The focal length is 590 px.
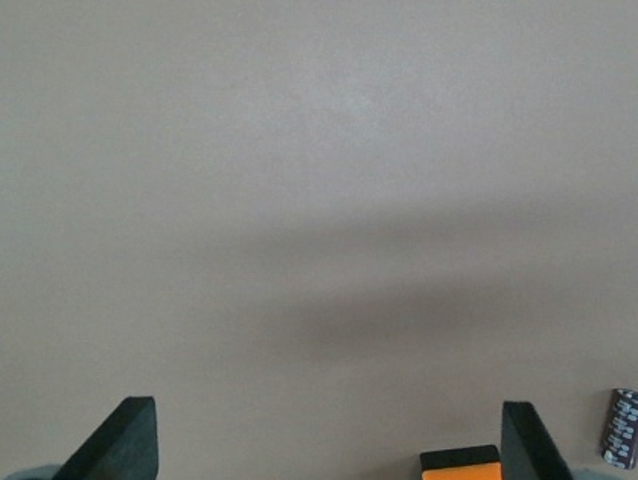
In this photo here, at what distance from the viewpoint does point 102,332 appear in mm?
552

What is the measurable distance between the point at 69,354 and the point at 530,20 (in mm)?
502

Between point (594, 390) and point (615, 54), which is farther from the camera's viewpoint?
point (594, 390)

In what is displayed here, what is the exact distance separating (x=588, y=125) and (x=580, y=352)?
0.201 m

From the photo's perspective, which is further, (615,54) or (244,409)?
(244,409)

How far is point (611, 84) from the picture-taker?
47.4cm

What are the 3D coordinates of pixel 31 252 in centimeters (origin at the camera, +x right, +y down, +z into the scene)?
(-25.4, 1.0, 54.7)

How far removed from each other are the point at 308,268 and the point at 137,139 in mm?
186

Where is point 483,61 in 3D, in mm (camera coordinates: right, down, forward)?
(140, -152, 482)

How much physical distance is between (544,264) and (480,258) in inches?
2.23

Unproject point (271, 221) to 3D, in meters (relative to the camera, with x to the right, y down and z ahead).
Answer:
(-0.040, -0.017, 0.521)

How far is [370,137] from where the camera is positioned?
0.502 metres

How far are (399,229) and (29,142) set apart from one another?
13.06 inches

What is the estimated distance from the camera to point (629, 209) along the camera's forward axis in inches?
19.24

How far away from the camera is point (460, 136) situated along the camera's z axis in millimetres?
494

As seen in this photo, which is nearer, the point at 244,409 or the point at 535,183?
the point at 535,183

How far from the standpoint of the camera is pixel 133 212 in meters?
0.532

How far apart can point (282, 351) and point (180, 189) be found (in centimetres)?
16.9

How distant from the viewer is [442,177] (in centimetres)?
50.1

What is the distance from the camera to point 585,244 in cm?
49.7

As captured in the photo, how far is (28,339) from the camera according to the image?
0.560 meters
